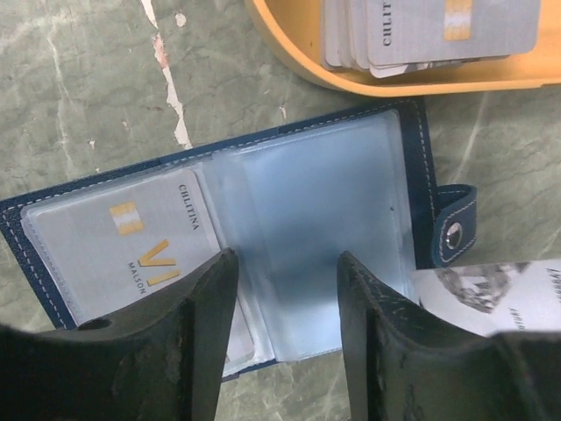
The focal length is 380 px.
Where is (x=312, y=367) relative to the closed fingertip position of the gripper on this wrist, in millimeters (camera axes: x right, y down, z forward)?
(13, 56, 30)

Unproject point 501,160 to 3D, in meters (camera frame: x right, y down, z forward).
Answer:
(0.095, -0.022, 0.157)

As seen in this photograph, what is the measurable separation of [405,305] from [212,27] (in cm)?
10.7

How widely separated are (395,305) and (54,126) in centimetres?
12.4

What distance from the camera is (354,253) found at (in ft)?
0.490

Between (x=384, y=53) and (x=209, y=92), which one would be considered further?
(x=209, y=92)

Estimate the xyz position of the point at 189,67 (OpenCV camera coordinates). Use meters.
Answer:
(-0.031, -0.049, 0.132)

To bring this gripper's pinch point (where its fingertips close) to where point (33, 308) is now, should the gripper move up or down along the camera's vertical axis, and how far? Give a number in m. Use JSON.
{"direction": "down", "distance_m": 0.020}

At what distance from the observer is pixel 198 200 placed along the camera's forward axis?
5.59 inches

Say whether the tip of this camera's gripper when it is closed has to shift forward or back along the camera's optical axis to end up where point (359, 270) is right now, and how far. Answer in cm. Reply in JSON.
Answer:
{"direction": "back", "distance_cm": 3.2}

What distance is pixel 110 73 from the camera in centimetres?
13.0

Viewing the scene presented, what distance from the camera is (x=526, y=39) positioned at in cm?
11.0

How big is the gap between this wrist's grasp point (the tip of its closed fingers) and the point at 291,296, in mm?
17

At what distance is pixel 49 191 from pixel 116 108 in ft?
0.128

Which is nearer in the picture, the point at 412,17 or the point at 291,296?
the point at 412,17

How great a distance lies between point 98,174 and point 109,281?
0.135 ft

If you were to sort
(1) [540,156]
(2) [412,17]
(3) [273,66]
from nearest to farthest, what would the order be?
(2) [412,17] < (3) [273,66] < (1) [540,156]

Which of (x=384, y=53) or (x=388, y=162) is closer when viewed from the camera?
(x=384, y=53)

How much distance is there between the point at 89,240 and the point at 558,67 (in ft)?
0.629

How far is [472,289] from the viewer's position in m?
0.123

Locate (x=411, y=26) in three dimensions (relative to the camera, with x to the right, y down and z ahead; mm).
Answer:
(37, -52, 105)

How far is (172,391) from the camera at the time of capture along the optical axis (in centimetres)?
7.7

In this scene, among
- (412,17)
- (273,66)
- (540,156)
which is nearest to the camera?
(412,17)

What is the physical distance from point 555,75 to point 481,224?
6.6 centimetres

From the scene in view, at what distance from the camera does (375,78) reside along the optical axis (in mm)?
119

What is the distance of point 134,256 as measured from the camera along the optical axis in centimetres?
14.6

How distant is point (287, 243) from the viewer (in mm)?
146
